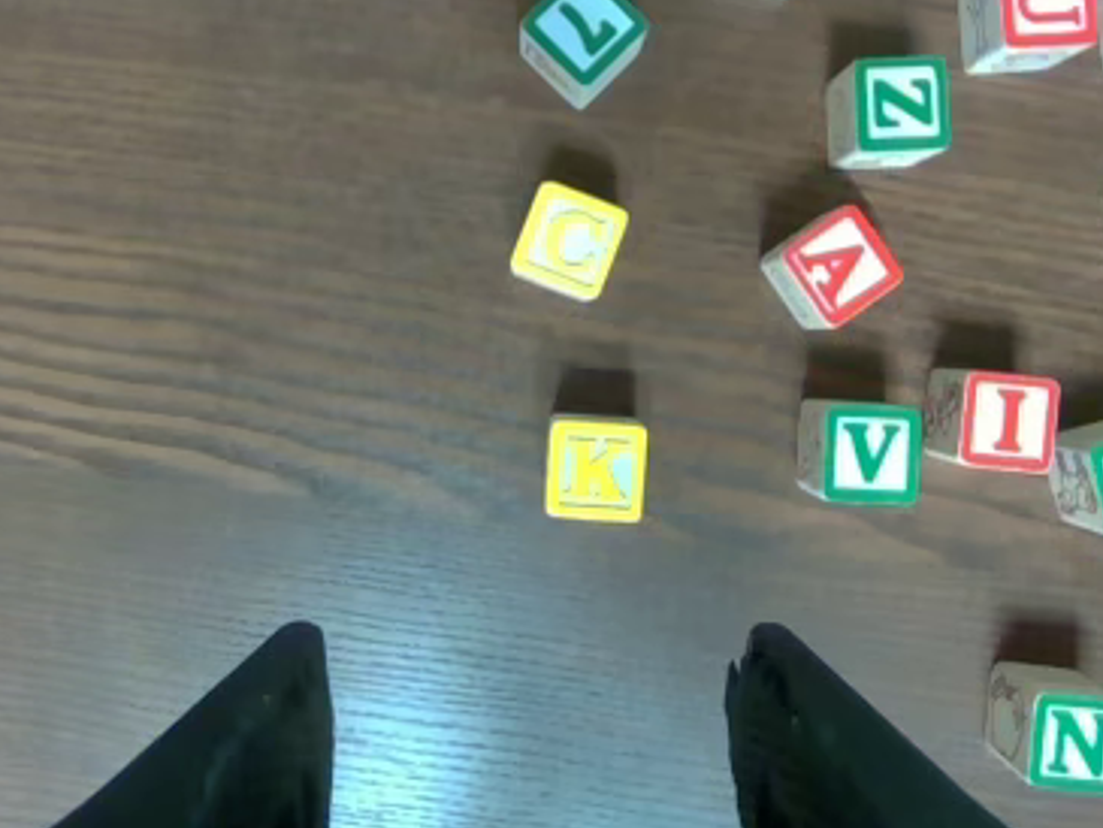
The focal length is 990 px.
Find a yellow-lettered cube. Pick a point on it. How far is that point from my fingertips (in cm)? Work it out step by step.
Where the fingertips would meet: pixel (513, 681), depth: about 9.5 cm
Yellow-lettered cube: pixel (572, 228), depth: about 30.7 cm
Ahead = object depth - fingertip depth = 30.7 - 9.5 = 21.2 cm
Right of the fingertips: about 1.6 cm
Down from the fingertips: about -6.7 cm
Total distance = sqrt(ahead^2 + right^2 + down^2) = sqrt(21.2^2 + 1.6^2 + (-6.7)^2) = 22.3 cm
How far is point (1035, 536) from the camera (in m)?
0.336
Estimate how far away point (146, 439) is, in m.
0.336
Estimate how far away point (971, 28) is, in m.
0.330
